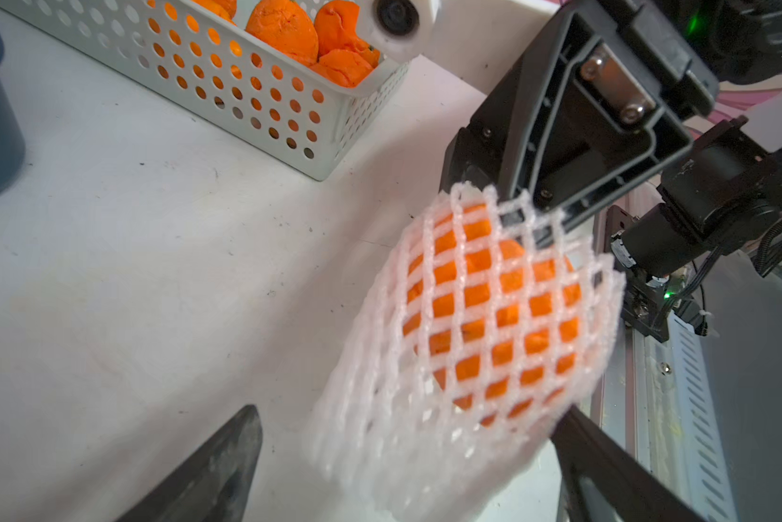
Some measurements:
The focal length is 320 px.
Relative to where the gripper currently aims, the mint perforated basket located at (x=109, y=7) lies 0.196 m left and 0.123 m up.
